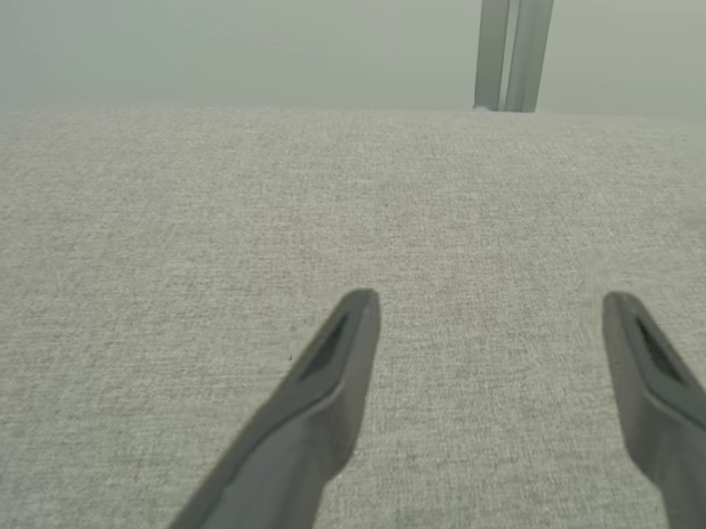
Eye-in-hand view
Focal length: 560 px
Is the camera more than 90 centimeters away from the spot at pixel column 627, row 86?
no

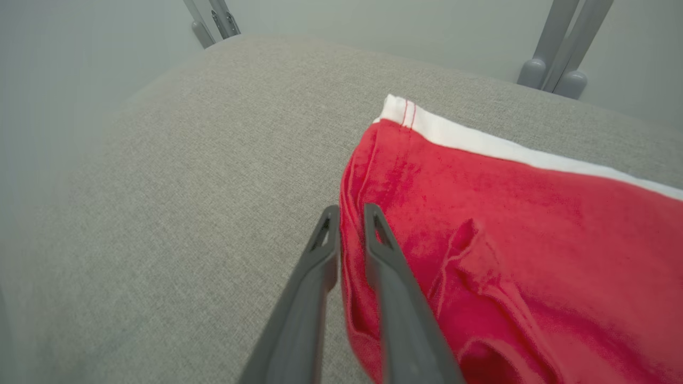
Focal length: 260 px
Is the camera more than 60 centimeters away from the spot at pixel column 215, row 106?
no

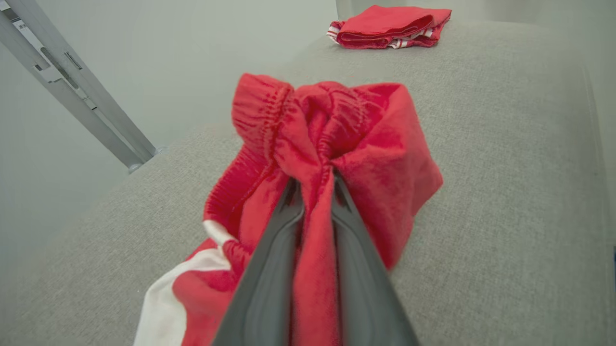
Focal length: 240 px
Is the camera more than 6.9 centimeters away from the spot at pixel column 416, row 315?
yes

